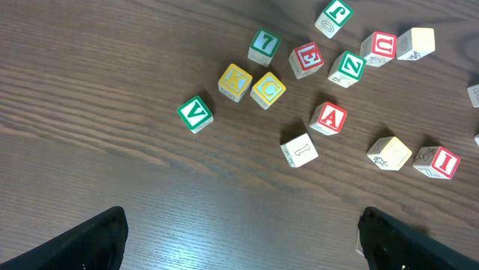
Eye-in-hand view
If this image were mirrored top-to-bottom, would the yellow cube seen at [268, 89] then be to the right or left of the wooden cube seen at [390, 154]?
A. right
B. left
B
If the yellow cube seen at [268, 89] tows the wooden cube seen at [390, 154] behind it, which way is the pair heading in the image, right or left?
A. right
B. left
B
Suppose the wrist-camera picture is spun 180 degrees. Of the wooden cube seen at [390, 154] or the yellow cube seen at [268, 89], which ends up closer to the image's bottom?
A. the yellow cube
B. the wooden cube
A
